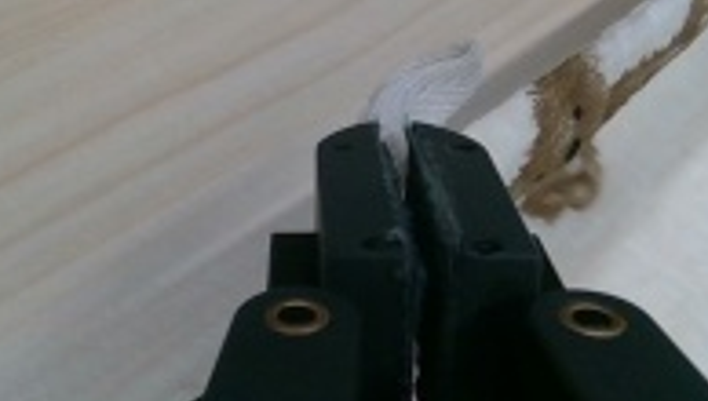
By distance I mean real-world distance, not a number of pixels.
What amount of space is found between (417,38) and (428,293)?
0.432ft

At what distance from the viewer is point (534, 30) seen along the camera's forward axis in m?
0.213

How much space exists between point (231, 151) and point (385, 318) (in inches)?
4.31

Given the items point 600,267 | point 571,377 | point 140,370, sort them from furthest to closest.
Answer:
point 600,267, point 140,370, point 571,377

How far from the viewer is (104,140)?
17.9cm

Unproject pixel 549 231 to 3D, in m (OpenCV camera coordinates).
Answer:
(0.044, 0.007, 0.183)

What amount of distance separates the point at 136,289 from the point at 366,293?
0.096 meters

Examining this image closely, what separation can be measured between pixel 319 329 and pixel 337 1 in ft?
0.503

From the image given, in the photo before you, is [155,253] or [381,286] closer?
[381,286]

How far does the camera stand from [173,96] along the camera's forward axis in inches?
7.39

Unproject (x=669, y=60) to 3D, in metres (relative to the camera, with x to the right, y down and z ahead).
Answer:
(0.084, -0.038, 0.213)

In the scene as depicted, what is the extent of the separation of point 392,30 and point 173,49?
5.7cm

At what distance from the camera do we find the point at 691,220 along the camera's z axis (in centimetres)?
18.9

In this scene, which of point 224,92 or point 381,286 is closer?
point 381,286

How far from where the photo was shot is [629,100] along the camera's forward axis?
0.205m

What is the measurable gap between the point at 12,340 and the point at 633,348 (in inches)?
4.95

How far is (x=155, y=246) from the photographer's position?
168 mm

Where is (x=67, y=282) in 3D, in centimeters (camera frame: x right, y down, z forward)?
(-5.9, 1.7, 16.2)

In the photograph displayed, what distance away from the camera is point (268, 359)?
0.067m

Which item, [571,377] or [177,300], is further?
[177,300]

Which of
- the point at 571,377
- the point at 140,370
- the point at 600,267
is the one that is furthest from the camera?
the point at 600,267

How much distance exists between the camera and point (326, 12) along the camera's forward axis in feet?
0.678

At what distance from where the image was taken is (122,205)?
172 mm
